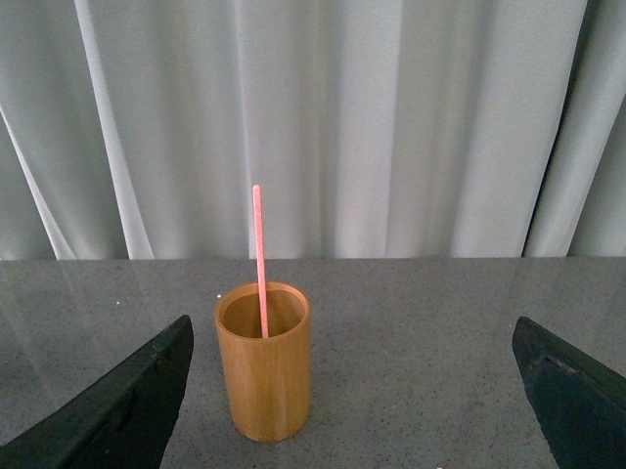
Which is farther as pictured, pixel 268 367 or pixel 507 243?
pixel 507 243

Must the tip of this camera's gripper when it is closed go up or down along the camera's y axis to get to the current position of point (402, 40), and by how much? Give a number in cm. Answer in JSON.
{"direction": "up", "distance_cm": 26.9}

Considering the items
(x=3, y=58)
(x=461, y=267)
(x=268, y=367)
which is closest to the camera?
(x=268, y=367)

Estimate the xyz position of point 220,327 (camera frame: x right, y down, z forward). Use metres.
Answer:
(-0.077, 0.073, 0.321)

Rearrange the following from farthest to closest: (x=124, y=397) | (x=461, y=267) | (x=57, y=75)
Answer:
(x=461, y=267)
(x=57, y=75)
(x=124, y=397)

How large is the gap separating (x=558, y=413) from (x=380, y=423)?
0.337 meters

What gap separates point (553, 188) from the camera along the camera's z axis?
60.0 centimetres

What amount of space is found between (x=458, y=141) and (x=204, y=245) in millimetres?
443

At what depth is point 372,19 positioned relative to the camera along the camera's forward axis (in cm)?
47.2

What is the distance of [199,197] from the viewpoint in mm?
629

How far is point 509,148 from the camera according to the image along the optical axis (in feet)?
1.847

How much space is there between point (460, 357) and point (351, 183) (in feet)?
0.936

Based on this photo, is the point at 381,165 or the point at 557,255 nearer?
the point at 381,165

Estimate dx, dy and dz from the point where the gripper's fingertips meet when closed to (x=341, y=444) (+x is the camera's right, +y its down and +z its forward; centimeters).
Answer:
(1.9, 17.2, 26.8)

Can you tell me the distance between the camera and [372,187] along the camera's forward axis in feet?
1.914

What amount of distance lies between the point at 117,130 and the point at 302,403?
428mm

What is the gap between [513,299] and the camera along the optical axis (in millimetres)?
556

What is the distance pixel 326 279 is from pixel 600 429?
20.82 inches

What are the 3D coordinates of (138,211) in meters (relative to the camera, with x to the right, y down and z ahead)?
(-0.271, -0.044, 0.599)

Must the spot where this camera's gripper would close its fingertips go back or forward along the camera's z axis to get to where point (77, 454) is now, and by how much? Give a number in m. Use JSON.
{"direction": "back", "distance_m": 0.040}

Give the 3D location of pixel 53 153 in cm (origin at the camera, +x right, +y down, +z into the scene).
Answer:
(-37.5, -12.4, 55.5)

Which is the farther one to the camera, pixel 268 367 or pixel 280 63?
pixel 280 63

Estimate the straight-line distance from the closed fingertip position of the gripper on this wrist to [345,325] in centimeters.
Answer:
42.0

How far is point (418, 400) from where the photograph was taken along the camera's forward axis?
410 millimetres

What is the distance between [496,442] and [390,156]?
1.208ft

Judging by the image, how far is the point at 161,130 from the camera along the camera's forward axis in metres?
0.548

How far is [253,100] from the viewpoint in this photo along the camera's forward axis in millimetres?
509
